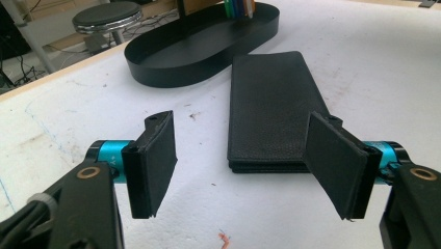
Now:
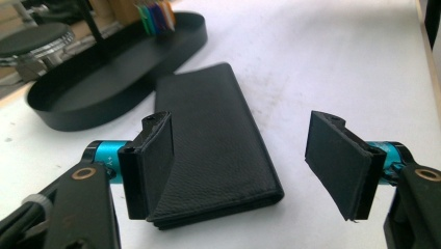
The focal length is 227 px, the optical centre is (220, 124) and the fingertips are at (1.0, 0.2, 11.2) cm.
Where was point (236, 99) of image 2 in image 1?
[307, 84]
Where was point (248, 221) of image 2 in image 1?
[311, 180]
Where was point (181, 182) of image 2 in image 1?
[257, 138]
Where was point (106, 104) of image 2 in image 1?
[183, 70]
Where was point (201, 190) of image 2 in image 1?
[275, 146]
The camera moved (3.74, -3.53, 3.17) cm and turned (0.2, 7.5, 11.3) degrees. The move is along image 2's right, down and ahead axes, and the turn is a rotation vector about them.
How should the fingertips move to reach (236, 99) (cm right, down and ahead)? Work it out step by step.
Same point in image 1: (307, 84)
Lens distortion: small
Without the rotation = (307, 84) rotated by (-0.2, -7.5, -11.3) degrees = (266, 73)
Disparity in x = 266 − 236 = 30 px
Pixels from centre = 266 − 220 = 46 px
Depth = (focal length × move right − pixels from centre × move ahead) / disparity = (227 × 3.74 − 46 × 3.17) / 30 = (848.98 − 145.82) / 30 = 703.16 / 30 = 23.4 cm
Right of the camera = (x − centre x) × depth / focal length = (236 − 220) × 23.4 / 227 = 1.6 cm
Down from the camera = (y − centre y) × depth / focal length = (99 − 124) × 23.4 / 227 = -2.6 cm
Offset = (right, down, depth) − fingertips = (1.6, -2.6, 23.4) − (1.0, 0.2, 11.2) = (0.6, -2.8, 12.2) cm
If I closed now, would that point be between the fingertips? no
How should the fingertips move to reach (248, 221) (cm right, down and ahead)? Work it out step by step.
Same point in image 1: (311, 180)
Lens distortion: small
Without the rotation = (311, 180) rotated by (-0.2, -7.5, -11.3) degrees = (287, 163)
Disparity in y = 163 − 221 = -58 px
Pixels from centre = 163 − 124 = 39 px
Depth = (focal length × move down − pixels from centre × move ahead) / disparity = (227 × (-3.53) − 39 × 3.17) / (-58) = (-801.31 − 123.63) / (-58) = -924.94 / (-58) = 15.9 cm
Right of the camera = (x − centre x) × depth / focal length = (248 − 220) × 15.9 / 227 = 2.0 cm
Down from the camera = (y − centre y) × depth / focal length = (221 − 124) × 15.9 / 227 = 6.8 cm
Offset = (right, down, depth) − fingertips = (2.0, 6.8, 15.9) − (1.0, 0.2, 11.2) = (1.0, 6.6, 4.7) cm
If I closed now, would that point be between the fingertips? no
